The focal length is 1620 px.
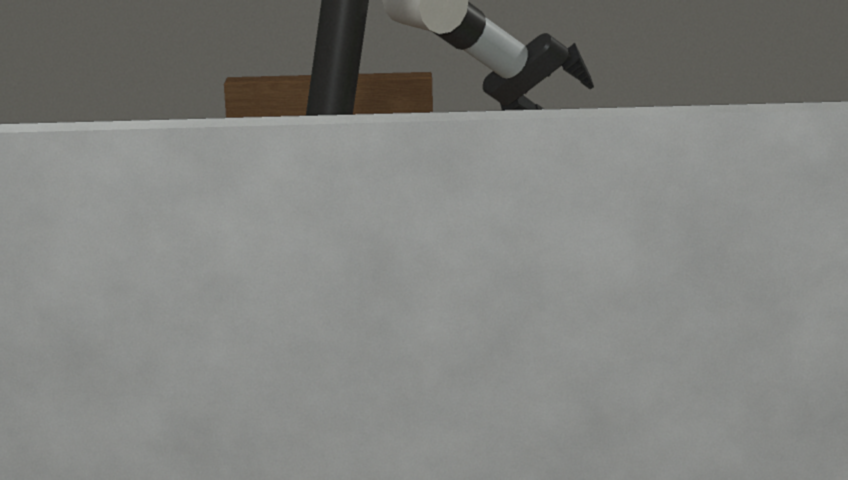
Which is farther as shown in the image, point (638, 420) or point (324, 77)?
point (324, 77)

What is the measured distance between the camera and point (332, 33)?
1.620 meters

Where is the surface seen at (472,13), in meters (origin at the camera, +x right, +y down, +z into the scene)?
(0.051, -0.239, 1.710)

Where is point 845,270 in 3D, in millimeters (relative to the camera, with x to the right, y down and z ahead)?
(261, 19, 1000)

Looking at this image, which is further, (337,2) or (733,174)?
(337,2)

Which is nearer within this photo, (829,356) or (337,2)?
(829,356)

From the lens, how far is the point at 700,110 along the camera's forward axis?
3.194 ft

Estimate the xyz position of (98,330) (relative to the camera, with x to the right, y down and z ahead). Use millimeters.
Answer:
(-202, 56, 1005)

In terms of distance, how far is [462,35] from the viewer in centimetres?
171.1

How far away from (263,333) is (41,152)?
0.175 meters

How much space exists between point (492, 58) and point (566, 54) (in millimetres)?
89

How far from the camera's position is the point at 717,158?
0.975 metres

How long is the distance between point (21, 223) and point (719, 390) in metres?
0.447

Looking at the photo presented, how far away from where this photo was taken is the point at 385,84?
4.036 metres

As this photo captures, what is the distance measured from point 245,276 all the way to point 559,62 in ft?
2.800

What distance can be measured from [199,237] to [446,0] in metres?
0.743

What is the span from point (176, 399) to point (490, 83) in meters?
0.858

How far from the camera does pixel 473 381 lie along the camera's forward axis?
102.0 centimetres

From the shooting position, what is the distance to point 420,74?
4063 mm

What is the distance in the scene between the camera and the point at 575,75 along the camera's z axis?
180.2 cm

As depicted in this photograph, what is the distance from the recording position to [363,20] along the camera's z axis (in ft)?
5.349
